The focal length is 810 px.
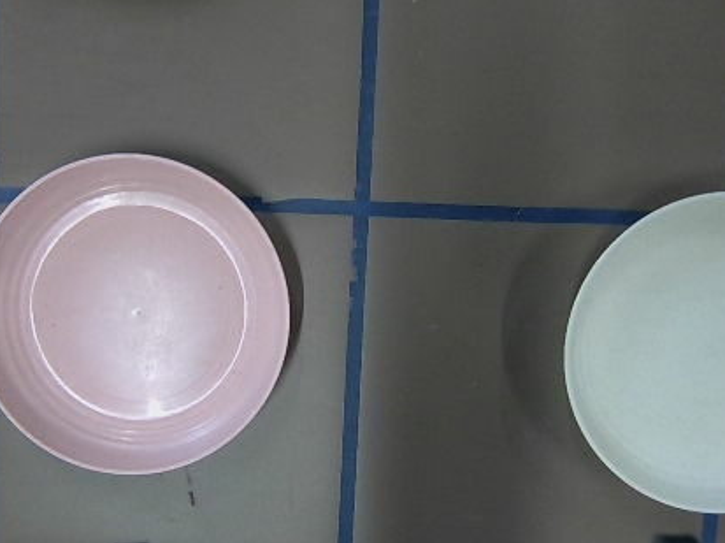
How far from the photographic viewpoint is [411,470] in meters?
0.54

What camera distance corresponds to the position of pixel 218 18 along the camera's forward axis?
514 millimetres

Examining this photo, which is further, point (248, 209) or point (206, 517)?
point (206, 517)

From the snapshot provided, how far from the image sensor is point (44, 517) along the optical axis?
536 mm

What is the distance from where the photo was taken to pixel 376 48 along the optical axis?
1.703ft

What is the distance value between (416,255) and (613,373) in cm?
14.7

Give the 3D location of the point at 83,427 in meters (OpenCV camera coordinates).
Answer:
(-0.181, 0.101, 0.523)

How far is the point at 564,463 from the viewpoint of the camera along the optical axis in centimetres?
54.4

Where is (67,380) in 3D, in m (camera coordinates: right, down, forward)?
(-0.193, 0.071, 0.526)

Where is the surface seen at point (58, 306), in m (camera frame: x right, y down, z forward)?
(-0.197, 0.023, 0.523)

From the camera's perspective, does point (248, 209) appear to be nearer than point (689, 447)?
Yes

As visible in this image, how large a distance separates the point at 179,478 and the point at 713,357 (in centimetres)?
35.7

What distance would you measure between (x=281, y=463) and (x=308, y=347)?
0.08 m

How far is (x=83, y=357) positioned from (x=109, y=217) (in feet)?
0.31

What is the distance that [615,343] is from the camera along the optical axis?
1.739ft

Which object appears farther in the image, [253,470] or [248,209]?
[253,470]

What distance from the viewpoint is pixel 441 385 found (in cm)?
53.7

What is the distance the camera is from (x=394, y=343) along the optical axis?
1.754 ft

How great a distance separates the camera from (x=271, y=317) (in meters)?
0.52

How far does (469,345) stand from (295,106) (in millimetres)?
192

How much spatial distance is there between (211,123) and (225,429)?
19.7cm
